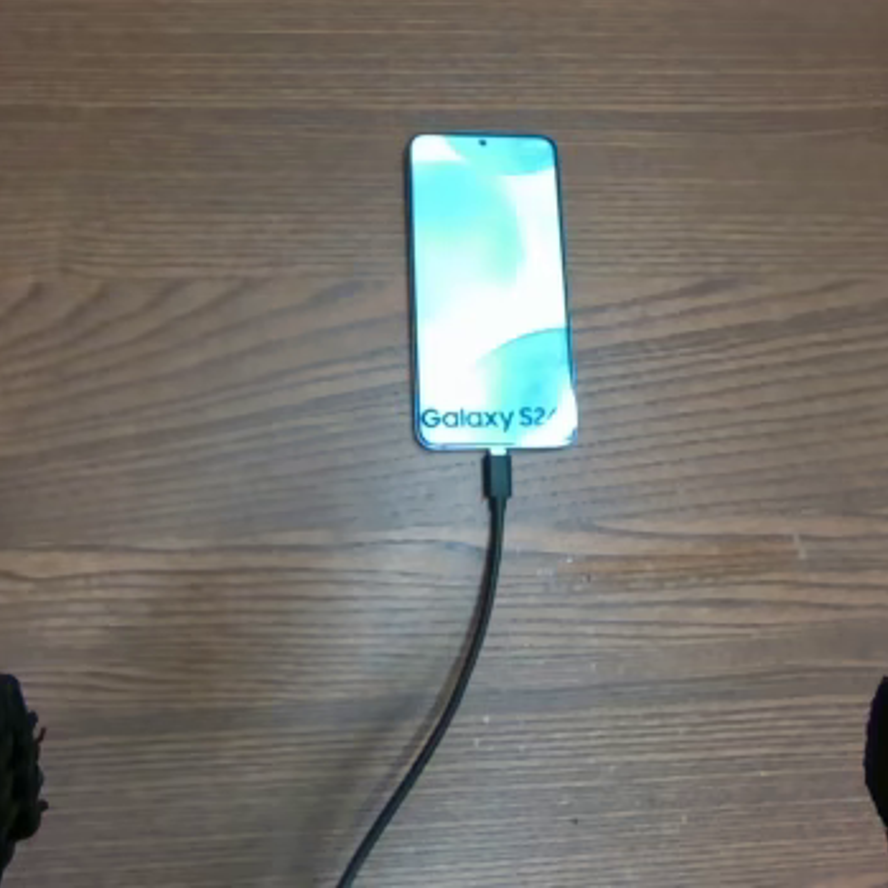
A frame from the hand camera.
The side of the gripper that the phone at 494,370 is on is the right.
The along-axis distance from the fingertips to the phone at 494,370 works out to 0.290m.
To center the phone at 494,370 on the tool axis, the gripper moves 0.027m right and 0.073m down.
